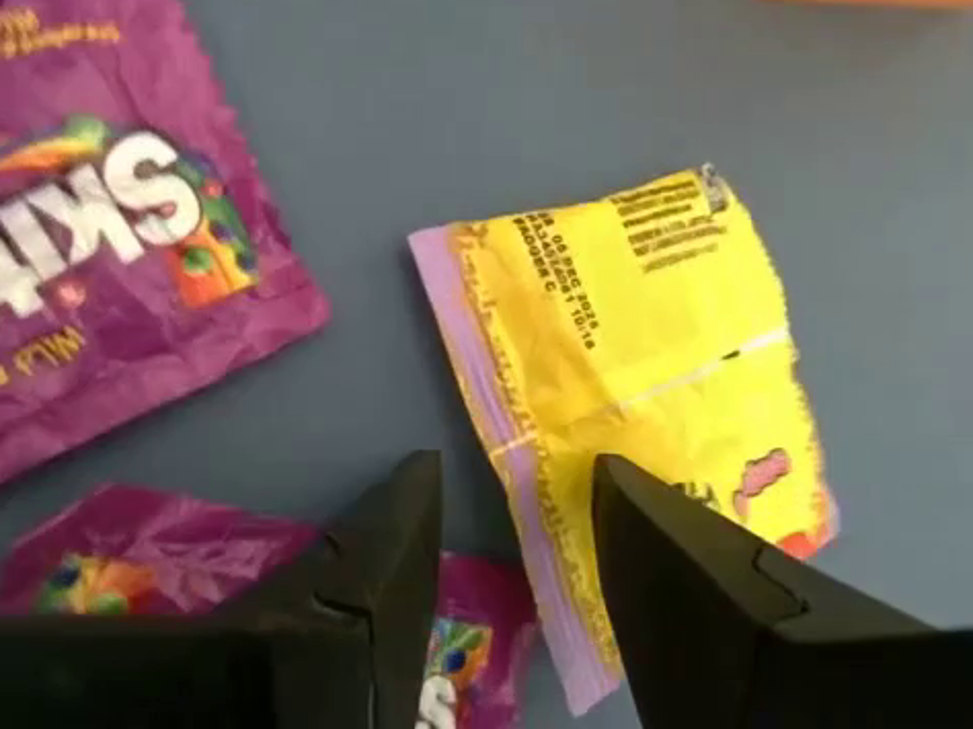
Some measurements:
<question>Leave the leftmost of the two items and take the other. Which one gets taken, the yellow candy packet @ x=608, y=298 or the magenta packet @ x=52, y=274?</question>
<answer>The yellow candy packet.</answer>
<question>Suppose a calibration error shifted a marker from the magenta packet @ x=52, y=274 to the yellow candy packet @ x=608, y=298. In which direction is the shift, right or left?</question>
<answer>Right.</answer>
